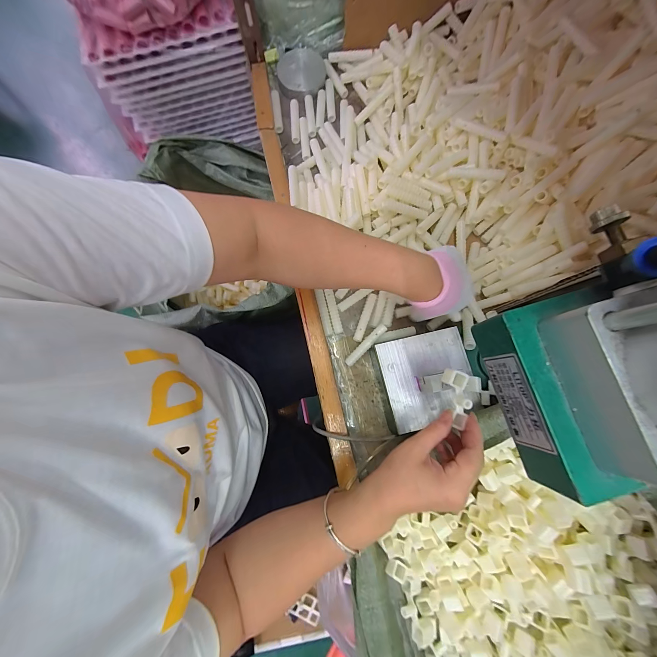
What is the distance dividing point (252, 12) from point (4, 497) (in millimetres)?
668

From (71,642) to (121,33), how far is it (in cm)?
77.7

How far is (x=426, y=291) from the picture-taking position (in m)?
0.306

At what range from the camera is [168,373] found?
0.768 feet

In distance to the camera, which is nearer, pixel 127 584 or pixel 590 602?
pixel 127 584

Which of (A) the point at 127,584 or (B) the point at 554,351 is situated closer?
(B) the point at 554,351

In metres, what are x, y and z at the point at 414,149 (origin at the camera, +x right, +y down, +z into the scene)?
(0.136, -0.284, 0.436)

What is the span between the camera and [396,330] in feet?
1.399

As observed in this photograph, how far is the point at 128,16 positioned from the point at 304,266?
568mm

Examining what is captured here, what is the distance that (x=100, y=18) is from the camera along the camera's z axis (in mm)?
456

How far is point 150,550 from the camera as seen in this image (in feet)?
0.616

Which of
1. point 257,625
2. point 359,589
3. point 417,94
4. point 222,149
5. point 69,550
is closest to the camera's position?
point 69,550

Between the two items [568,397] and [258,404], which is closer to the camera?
[568,397]

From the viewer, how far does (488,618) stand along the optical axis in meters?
0.319

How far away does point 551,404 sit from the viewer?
129 mm

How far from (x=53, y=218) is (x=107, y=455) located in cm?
14.6

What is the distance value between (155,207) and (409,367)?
326mm

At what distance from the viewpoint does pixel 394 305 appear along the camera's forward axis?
436 millimetres

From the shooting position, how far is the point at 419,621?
33.7cm

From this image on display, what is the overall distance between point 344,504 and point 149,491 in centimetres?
18.2

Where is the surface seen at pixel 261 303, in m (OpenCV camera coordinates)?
(-0.123, -0.046, 0.509)

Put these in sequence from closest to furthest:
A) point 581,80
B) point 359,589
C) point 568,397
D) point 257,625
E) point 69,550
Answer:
point 568,397, point 69,550, point 257,625, point 359,589, point 581,80

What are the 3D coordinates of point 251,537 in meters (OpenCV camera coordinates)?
(-0.088, 0.237, 0.313)
